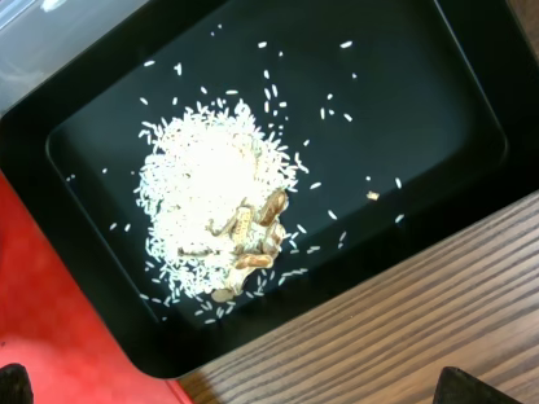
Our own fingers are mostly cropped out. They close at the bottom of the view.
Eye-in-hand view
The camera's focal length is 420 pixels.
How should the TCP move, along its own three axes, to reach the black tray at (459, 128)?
Right: 13.2 centimetres, then up: 2.5 centimetres, then forward: 17.6 centimetres
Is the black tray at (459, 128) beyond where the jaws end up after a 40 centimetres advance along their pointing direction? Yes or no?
No
